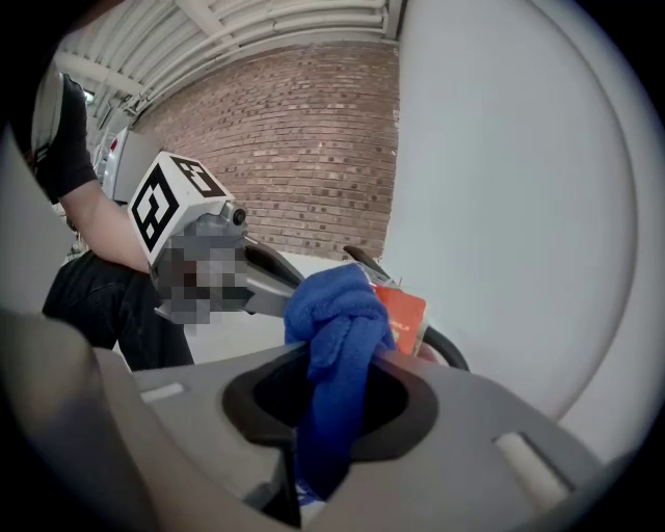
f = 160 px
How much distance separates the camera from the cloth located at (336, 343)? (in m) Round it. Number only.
0.08
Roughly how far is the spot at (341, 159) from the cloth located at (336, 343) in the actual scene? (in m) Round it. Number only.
1.14
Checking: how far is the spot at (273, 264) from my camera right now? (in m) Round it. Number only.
0.17
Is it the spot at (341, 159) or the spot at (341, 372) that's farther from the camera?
spot at (341, 159)
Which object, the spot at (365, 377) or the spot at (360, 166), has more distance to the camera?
spot at (360, 166)
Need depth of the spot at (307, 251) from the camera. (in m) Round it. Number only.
1.08
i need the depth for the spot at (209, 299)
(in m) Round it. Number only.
0.10
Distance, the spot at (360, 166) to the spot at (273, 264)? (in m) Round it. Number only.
1.03
